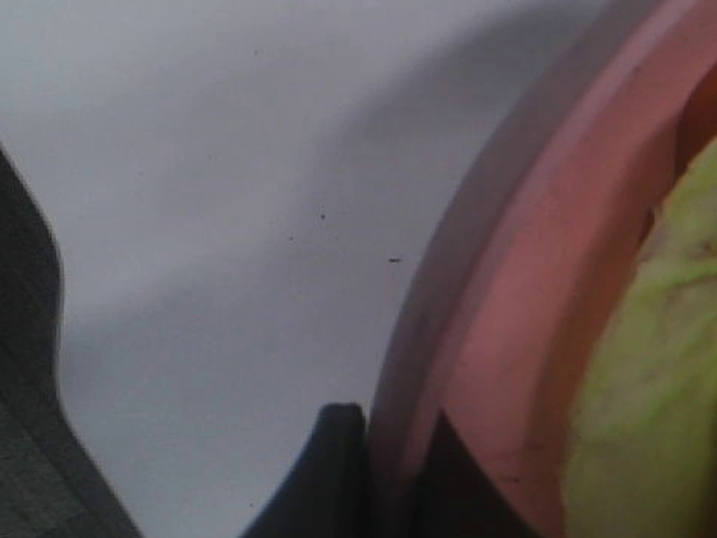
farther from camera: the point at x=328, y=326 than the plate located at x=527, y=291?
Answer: yes
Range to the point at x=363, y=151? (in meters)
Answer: It's roughly 0.238 m from the lens.
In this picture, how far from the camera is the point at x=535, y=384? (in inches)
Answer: Maybe 4.9 in.
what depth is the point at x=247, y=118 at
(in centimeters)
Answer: Roughly 22.1 cm.
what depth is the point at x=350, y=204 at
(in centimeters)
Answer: The point at x=350, y=204 sits about 24.2 cm away.
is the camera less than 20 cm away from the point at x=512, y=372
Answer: yes
